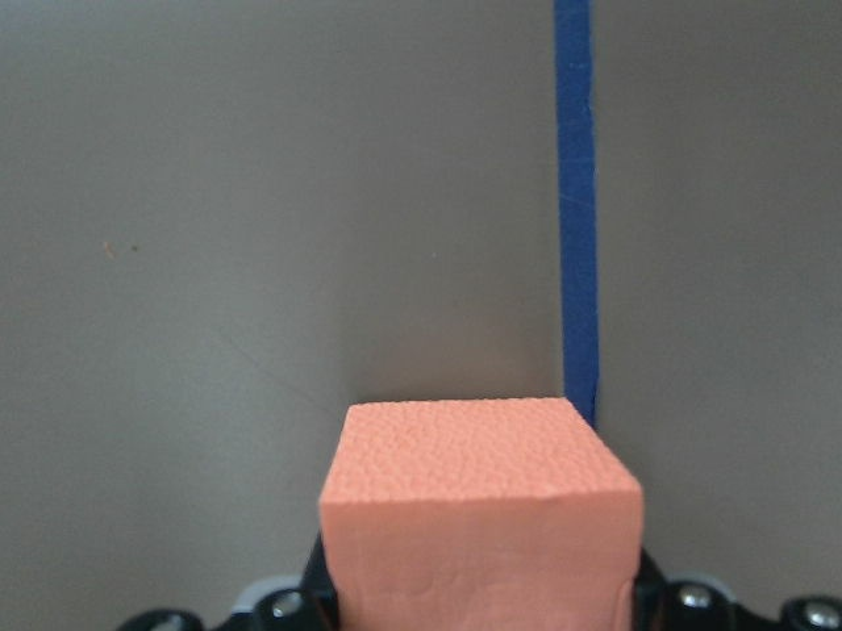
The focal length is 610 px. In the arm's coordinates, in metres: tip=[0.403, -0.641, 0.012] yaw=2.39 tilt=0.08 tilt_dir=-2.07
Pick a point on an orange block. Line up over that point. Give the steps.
Orange block: pixel (475, 505)
Spot straight below the gripper: (468, 535)
Offset right in the picture ≈ 0.000 m
Offset up in the picture ≈ 0.023 m
Picture right, in the arm's axes = (cos(yaw), sin(yaw)) = (cos(2.39), sin(2.39)) = (-0.731, 0.683)
Picture up, in the arm's axes = (-sin(yaw), cos(yaw)) = (-0.683, -0.731)
Move = offset right × picture right + offset up × picture up = 0.000 × (-0.731, 0.683) + 0.023 × (-0.683, -0.731) = (-0.016, -0.017) m
Goal = tip + move = (0.403, -0.641) + (-0.016, -0.017) = (0.387, -0.658) m
Length of the move = √((-0.016)² + (-0.017)²) = 0.023 m
Lined up before the move (within 0.02 m)? 0.023 ≥ 0.02, so no
